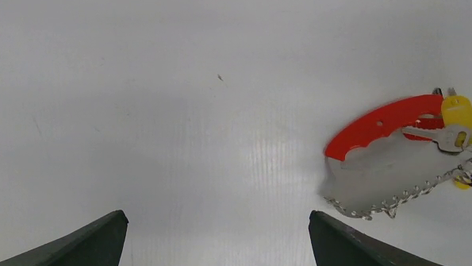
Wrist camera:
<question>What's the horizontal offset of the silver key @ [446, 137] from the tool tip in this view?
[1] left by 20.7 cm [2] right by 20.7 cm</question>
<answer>[2]</answer>
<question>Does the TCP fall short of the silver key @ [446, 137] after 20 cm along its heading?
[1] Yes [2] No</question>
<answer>[2]</answer>
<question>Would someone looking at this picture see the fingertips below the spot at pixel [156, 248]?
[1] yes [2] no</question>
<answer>[2]</answer>
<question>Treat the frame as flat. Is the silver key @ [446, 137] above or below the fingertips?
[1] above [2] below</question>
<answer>[1]</answer>
